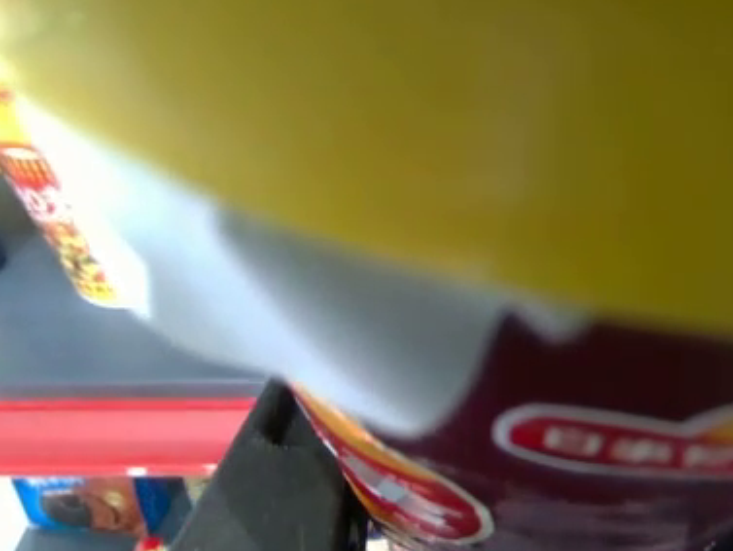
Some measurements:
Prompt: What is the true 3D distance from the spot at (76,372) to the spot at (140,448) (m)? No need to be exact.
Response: Around 0.05 m.

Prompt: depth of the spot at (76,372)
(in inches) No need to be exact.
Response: Around 14 in.

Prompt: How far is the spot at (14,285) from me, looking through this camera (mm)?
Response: Around 409 mm.

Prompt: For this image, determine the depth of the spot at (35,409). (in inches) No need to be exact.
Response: Around 14 in.

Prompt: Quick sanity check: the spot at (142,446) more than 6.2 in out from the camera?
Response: Yes.

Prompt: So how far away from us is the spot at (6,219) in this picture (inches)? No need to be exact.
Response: Around 18 in.

